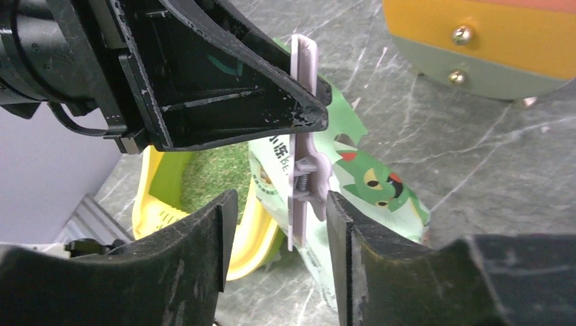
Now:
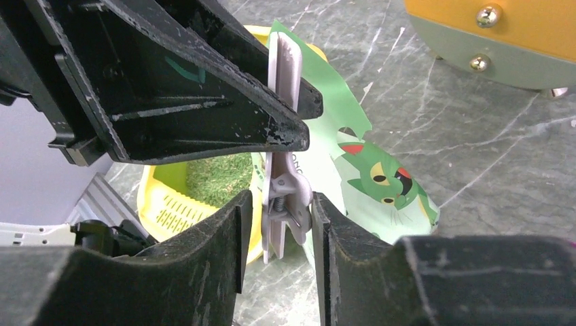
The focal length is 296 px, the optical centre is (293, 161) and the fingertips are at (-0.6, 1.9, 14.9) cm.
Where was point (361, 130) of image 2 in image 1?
[357, 135]
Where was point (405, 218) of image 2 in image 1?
[399, 219]
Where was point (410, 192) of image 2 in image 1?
[402, 195]
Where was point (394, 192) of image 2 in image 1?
[387, 196]
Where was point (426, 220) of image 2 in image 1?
[418, 221]
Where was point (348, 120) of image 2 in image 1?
[344, 126]
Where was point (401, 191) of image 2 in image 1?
[394, 195]
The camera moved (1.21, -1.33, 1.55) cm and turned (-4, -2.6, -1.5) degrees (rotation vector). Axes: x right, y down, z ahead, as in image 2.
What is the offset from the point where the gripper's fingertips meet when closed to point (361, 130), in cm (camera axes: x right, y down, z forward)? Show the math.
Match in image 1: (357, 135)
Lens distortion: small, but the point shifts too little to triangulate reliably
Depth: about 22.2 cm
Right of the camera = (x - centre x) * depth / focal length = (361 - 293) * 22.2 / 296 = 5.1 cm
Down from the camera = (y - centre y) * depth / focal length = (130 - 161) * 22.2 / 296 = -2.3 cm
Offset = (right, down, depth) - fingertips = (5.1, -2.3, 22.2) - (-0.6, 1.9, 14.9) = (5.7, -4.2, 7.3) cm
Is that point where the fingertips would close? no
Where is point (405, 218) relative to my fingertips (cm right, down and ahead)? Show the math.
Match in image 1: (399, 219)
Lens distortion: small
With the camera's turn undone = (399, 219) rotated by (4, 2.6, 1.5) degrees = (412, 202)
Shift in y = 202 - 218 = -16 px
Pixels from centre = 202 - 161 = 41 px
Depth = (focal length * move down - pixels from centre * move ahead) / shift = (296 * (-1.33) - 41 * 1.55) / (-16) = (-393.68 - 63.55) / (-16) = -457.23 / (-16) = 28.6 cm
Right of the camera = (x - centre x) * depth / focal length = (405 - 293) * 28.6 / 296 = 10.8 cm
Down from the camera = (y - centre y) * depth / focal length = (218 - 161) * 28.6 / 296 = 5.5 cm
Offset = (right, down, depth) - fingertips = (10.8, 5.5, 28.6) - (-0.6, 1.9, 14.9) = (11.4, 3.6, 13.7) cm
Is that point where the fingertips would close? no
